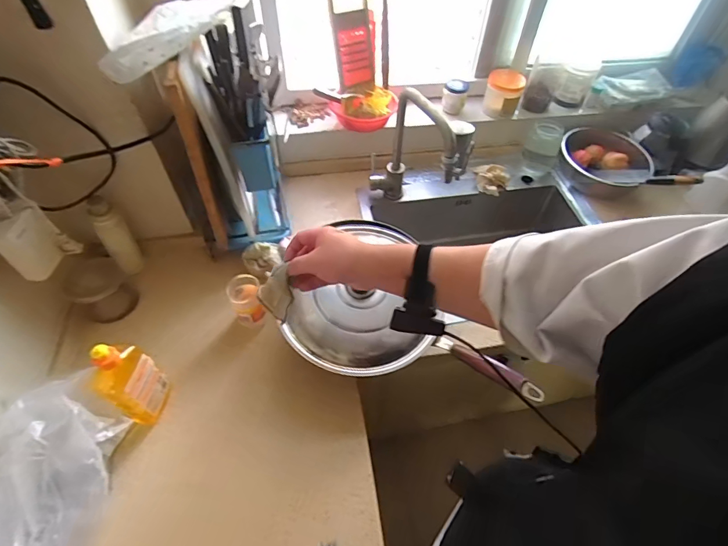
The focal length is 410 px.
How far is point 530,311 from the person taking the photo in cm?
41.6

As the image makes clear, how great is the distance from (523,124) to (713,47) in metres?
0.65

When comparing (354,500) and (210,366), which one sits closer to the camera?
(354,500)

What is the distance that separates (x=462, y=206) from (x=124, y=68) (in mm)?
855

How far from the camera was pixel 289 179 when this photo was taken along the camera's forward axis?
111.9 centimetres

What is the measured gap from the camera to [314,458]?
73.3cm

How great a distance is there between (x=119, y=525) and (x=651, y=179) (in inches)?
52.87

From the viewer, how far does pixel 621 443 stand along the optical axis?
325mm

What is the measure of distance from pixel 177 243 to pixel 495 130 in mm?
915

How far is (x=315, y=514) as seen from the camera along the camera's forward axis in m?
0.69

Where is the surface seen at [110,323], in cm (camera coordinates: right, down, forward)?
(-52.7, 10.1, 89.3)

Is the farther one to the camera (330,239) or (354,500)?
(354,500)

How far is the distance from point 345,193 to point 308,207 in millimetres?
116

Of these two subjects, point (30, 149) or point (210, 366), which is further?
point (210, 366)

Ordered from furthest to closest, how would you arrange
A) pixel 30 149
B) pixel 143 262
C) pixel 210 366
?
pixel 143 262, pixel 210 366, pixel 30 149

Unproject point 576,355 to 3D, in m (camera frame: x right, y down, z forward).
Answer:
(0.216, 0.082, 0.410)

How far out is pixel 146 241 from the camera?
94.3cm

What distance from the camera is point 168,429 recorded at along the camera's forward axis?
74.8 cm

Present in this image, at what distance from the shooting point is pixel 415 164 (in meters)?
1.17

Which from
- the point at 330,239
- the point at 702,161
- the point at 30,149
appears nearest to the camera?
the point at 330,239

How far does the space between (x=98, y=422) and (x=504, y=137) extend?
117.0 cm

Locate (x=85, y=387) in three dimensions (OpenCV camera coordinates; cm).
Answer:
(-40.8, 16.5, 63.7)

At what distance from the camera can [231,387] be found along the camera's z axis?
0.79m
